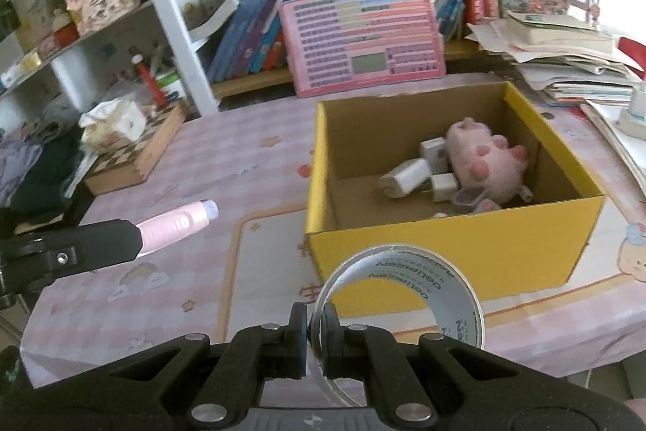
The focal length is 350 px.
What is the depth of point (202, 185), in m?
0.536
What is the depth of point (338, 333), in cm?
9.9
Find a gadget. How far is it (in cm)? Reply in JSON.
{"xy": [178, 222], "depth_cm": 15.6}
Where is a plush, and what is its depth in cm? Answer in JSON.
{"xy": [485, 163], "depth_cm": 31.9}
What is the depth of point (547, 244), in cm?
23.0
